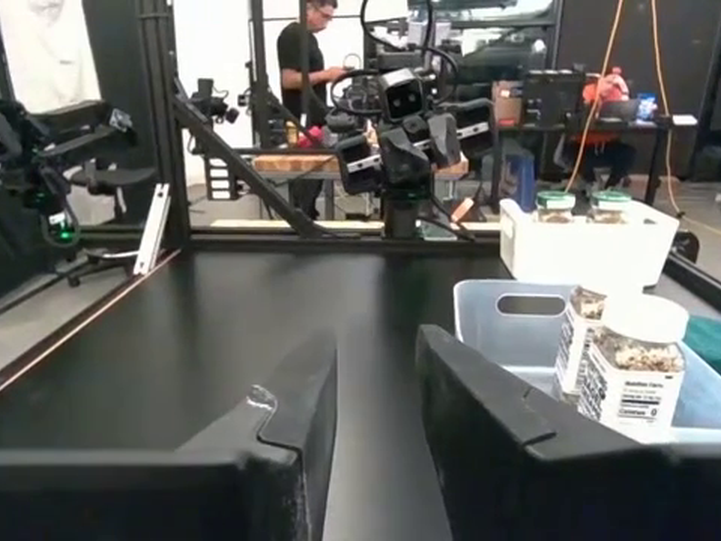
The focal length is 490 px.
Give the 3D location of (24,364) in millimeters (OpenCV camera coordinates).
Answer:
(-320, 90, 447)

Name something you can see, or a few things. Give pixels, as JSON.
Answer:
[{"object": "person", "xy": [316, 68]}]

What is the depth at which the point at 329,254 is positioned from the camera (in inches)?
29.39

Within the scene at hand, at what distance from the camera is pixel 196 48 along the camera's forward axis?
9.040ft

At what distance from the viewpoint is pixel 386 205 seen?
75.7 cm

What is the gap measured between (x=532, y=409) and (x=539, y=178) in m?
4.098

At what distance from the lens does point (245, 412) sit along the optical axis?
2.62 inches

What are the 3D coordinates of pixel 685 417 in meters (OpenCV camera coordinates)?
(0.201, 0.090, 0.308)

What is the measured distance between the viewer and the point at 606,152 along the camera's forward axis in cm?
375.9

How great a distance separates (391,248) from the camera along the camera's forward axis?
2.491 ft

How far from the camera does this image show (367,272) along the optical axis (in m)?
0.665

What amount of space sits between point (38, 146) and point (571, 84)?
368.4cm

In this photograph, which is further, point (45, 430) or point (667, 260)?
point (667, 260)

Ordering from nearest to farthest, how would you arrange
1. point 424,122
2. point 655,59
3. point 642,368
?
1. point 642,368
2. point 424,122
3. point 655,59

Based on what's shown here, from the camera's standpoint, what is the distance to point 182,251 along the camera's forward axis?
2.535 ft

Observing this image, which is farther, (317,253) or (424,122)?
(317,253)

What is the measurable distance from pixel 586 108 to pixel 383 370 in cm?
377.7

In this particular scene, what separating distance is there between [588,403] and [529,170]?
3.698m
